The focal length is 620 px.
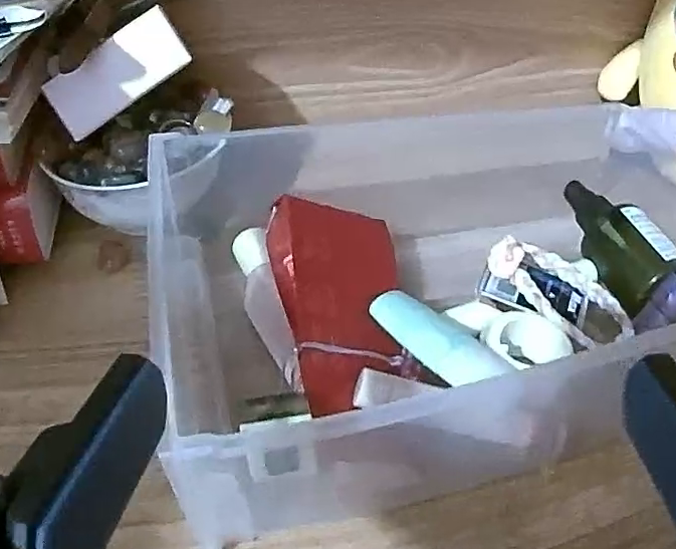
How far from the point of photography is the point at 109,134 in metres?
0.293

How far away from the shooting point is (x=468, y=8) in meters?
0.373

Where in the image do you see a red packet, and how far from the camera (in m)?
(331, 288), 0.261 m

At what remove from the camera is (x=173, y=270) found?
0.754ft

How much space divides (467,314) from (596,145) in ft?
0.473

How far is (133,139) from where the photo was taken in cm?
29.1

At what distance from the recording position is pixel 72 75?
27.0cm

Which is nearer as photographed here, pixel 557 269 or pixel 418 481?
pixel 418 481

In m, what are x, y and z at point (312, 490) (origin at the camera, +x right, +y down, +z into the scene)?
(-0.009, 0.070, 0.190)

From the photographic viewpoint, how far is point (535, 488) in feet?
0.750

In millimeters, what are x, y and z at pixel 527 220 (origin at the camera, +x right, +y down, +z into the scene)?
(113, -31, 355)

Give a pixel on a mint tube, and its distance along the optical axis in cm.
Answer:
(425, 338), 24.1 cm

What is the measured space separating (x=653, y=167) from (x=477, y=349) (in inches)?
6.52

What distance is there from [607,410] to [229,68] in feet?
0.948

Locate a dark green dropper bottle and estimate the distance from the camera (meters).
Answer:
[616, 248], 0.288 meters

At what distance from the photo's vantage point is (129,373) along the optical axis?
9.8 cm

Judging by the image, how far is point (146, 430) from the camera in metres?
0.098

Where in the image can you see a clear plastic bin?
(397, 138)

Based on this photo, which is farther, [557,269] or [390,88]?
[390,88]

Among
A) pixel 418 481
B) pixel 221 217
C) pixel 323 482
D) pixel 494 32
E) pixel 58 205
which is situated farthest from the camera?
pixel 494 32

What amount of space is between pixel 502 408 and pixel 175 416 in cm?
9.7
